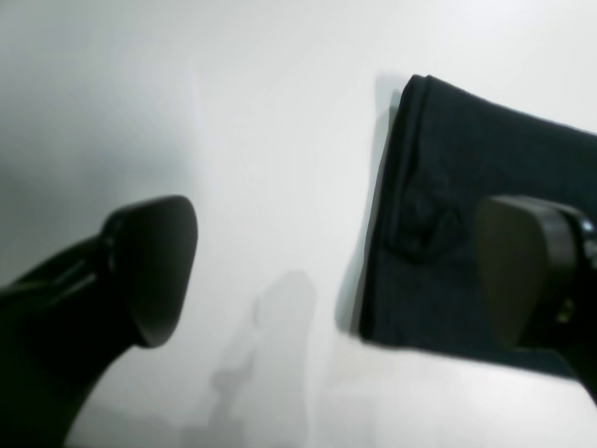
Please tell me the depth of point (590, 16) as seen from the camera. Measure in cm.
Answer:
About 25.1 cm.
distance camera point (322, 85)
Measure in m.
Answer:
About 0.248 m.
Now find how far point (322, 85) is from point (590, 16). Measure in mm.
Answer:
About 223 mm.
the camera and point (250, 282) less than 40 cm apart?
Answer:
Yes.
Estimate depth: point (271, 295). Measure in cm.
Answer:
About 23.0 cm.
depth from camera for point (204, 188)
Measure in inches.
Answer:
About 9.5 in.
